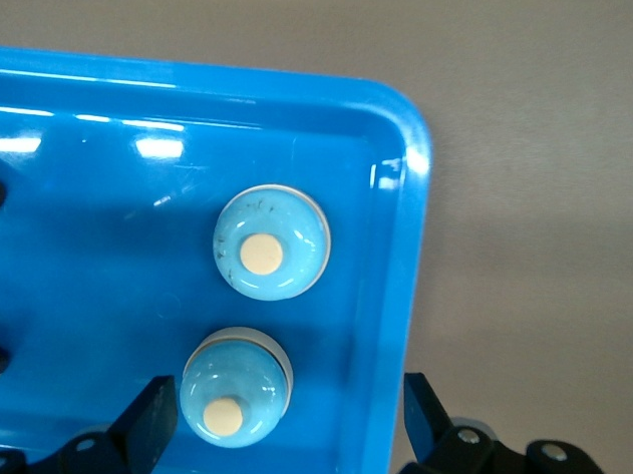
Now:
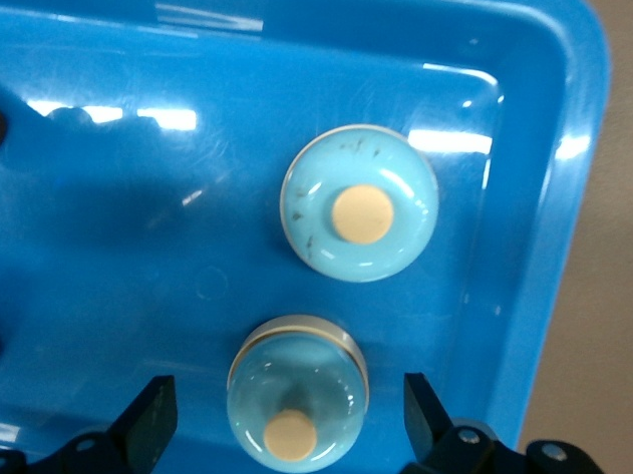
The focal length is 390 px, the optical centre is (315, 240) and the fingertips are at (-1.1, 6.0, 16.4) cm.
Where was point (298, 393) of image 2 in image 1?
[229, 385]
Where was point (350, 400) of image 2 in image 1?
[270, 388]
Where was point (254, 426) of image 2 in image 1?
[197, 411]
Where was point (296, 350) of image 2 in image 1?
[229, 353]
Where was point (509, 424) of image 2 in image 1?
[386, 399]
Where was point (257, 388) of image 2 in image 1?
[200, 383]
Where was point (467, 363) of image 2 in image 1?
[360, 354]
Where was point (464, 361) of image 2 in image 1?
[359, 353]
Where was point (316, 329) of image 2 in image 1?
[245, 336]
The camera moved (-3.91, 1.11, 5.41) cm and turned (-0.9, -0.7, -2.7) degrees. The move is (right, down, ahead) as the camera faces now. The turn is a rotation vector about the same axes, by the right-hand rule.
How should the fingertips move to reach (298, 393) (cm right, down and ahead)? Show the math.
In image 1: (229, 385)
Lens distortion: small
With the camera's turn undone = (229, 385) rotated by (0.9, 0.7, 2.7) degrees = (228, 374)
Disparity in x = 228 − 298 = -70 px
Pixels from centre = 228 − 315 = -87 px
Depth = (focal length × move right − pixels from centre × move ahead) ÷ disparity = (390 × (-3.91) − (-87) × 5.41) ÷ (-70) = (-1524.9 − (-470.67)) ÷ (-70) = -1054.23 ÷ (-70) = 15.1 cm
Right of the camera = (x − centre x) × depth ÷ focal length = (298 − 315) × 15.1 ÷ 390 = -0.7 cm
Down from the camera = (y − centre y) × depth ÷ focal length = (393 − 240) × 15.1 ÷ 390 = 5.9 cm
Offset = (right, down, depth) − fingertips = (-0.7, 5.9, 15.1) − (-1.1, 6.0, 16.4) = (0.4, -0.1, -1.3) cm
Would closing now pinch that exact spot? yes
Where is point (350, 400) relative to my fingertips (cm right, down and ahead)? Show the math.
In image 1: (270, 388)
Lens distortion: small
With the camera's turn undone = (270, 388) rotated by (0.9, 0.7, 2.7) degrees = (268, 379)
Disparity in x = 268 − 350 = -82 px
Pixels from centre = 268 − 315 = -47 px
Depth = (focal length × move right − pixels from centre × move ahead) ÷ disparity = (390 × (-3.91) − (-47) × 5.41) ÷ (-82) = (-1524.9 − (-254.27)) ÷ (-82) = -1270.63 ÷ (-82) = 15.5 cm
Right of the camera = (x − centre x) × depth ÷ focal length = (350 − 315) × 15.5 ÷ 390 = 1.4 cm
Down from the camera = (y − centre y) × depth ÷ focal length = (400 − 240) × 15.5 ÷ 390 = 6.4 cm
Offset = (right, down, depth) − fingertips = (1.4, 6.4, 15.5) − (-1.1, 6.0, 16.4) = (2.5, 0.4, -0.9) cm
Would closing now pinch that exact spot? maybe
